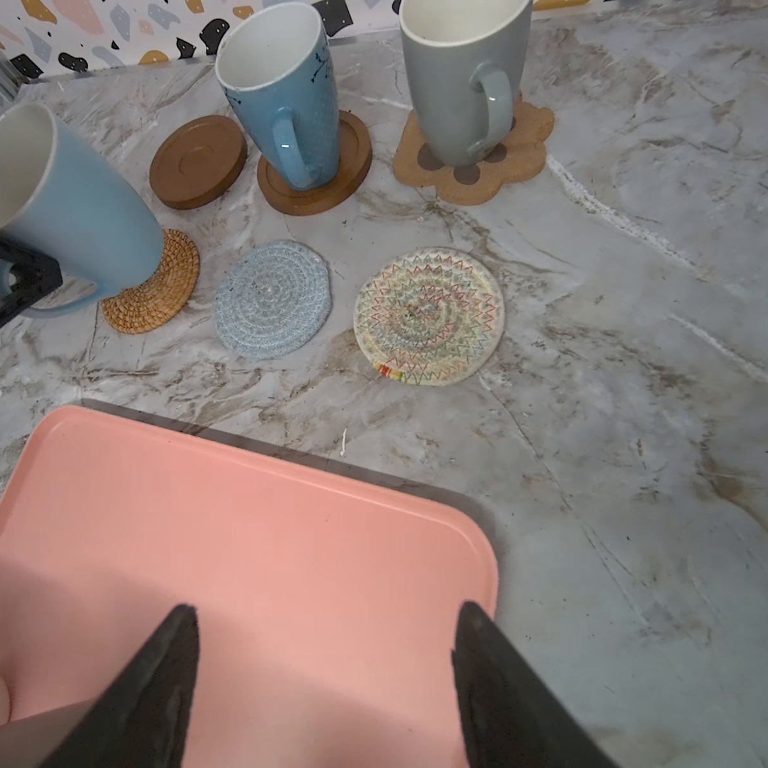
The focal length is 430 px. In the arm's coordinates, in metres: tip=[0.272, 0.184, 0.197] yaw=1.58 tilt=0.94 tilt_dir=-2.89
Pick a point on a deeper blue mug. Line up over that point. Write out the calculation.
Deeper blue mug: at (285, 93)
Going straight down, the gripper lands at: (416, 607)
Error right in the picture: about -0.047 m
Error up in the picture: about 0.295 m
Picture right, in the arm's axes = (cos(yaw), sin(yaw)) = (cos(1.58), sin(1.58)) = (-0.009, 1.000)
Picture up, in the arm's axes = (-sin(yaw), cos(yaw)) = (-1.000, -0.009)
Move = error right * picture right + error up * picture up = -0.047 * (-0.009, 1.000) + 0.295 * (-1.000, -0.009) = (-0.295, -0.050) m
Goal = tip + move = (0.272, 0.184) + (-0.295, -0.050) = (-0.023, 0.134) m
Length of the move = sqrt((-0.295)^2 + (-0.050)^2) = 0.299 m
Lined up to begin with (within 0.02 m)? 0.299 >= 0.02, so no
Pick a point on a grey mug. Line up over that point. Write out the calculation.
Grey mug: at (458, 80)
Going straight down, the gripper lands at: (416, 607)
Error right in the picture: about 0.064 m
Error up in the picture: about 0.281 m
Picture right, in the arm's axes = (cos(yaw), sin(yaw)) = (cos(1.58), sin(1.58)) = (-0.009, 1.000)
Picture up, in the arm's axes = (-sin(yaw), cos(yaw)) = (-1.000, -0.009)
Move = error right * picture right + error up * picture up = 0.064 * (-0.009, 1.000) + 0.281 * (-1.000, -0.009) = (-0.282, 0.061) m
Goal = tip + move = (0.272, 0.184) + (-0.282, 0.061) = (-0.010, 0.245) m
Length of the move = sqrt((-0.282)^2 + 0.061^2) = 0.289 m
Lined up to begin with (within 0.02 m)? 0.289 >= 0.02, so no
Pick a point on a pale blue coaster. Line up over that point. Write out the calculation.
Pale blue coaster: at (272, 299)
Going straight down, the gripper lands at: (416, 607)
Error right in the picture: about -0.096 m
Error up in the picture: about 0.214 m
Picture right, in the arm's axes = (cos(yaw), sin(yaw)) = (cos(1.58), sin(1.58)) = (-0.009, 1.000)
Picture up, in the arm's axes = (-sin(yaw), cos(yaw)) = (-1.000, -0.009)
Move = error right * picture right + error up * picture up = -0.096 * (-0.009, 1.000) + 0.214 * (-1.000, -0.009) = (-0.213, -0.098) m
Goal = tip + move = (0.272, 0.184) + (-0.213, -0.098) = (0.059, 0.086) m
Length of the move = sqrt((-0.213)^2 + (-0.098)^2) = 0.234 m
Lined up to begin with (within 0.02 m)? 0.234 >= 0.02, so no
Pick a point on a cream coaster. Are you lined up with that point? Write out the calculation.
Cream coaster: at (428, 315)
Going straight down, the gripper lands at: (416, 607)
Error right in the picture: about 0.026 m
Error up in the picture: about 0.177 m
Picture right, in the arm's axes = (cos(yaw), sin(yaw)) = (cos(1.58), sin(1.58)) = (-0.009, 1.000)
Picture up, in the arm's axes = (-sin(yaw), cos(yaw)) = (-1.000, -0.009)
Move = error right * picture right + error up * picture up = 0.026 * (-0.009, 1.000) + 0.177 * (-1.000, -0.009) = (-0.177, 0.024) m
Goal = tip + move = (0.272, 0.184) + (-0.177, 0.024) = (0.095, 0.208) m
Length of the move = sqrt((-0.177)^2 + 0.024^2) = 0.179 m
Lined up (within 0.02 m)? 0.179 >= 0.02, so no
